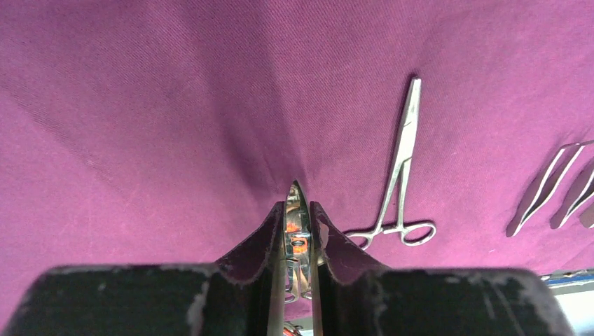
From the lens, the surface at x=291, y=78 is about 11 cm away.
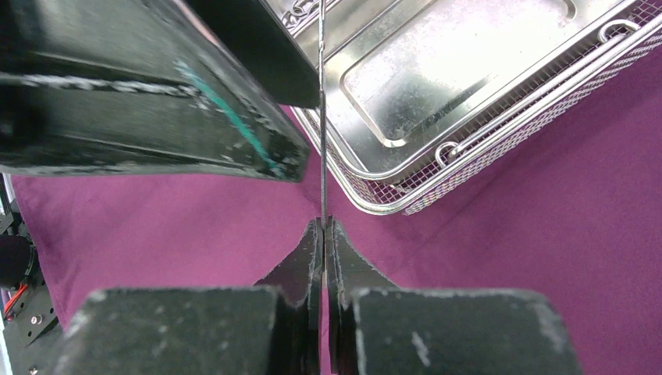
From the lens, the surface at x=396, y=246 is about 26 cm away.
